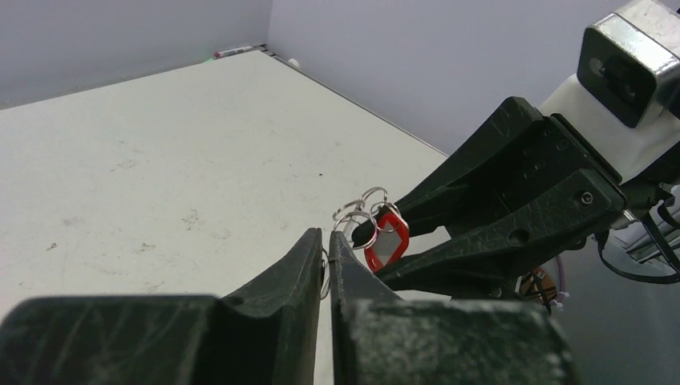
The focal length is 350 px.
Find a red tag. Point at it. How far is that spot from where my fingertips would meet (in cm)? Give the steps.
Where the fingertips would meet: at (326, 236), depth ≈ 14.9 cm
Red tag: at (383, 253), depth ≈ 19.5 cm
Forward = object depth − fingertip depth = 19.5 − 14.9 = 4.6 cm
Right of the fingertips ≈ 3.1 cm
Down from the fingertips ≈ 1.5 cm
Straight-line distance = √(forward² + right² + down²) = √(4.6² + 3.1² + 1.5²) = 5.7 cm
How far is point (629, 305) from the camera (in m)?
0.601
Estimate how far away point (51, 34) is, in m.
0.565
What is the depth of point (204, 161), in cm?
56.5
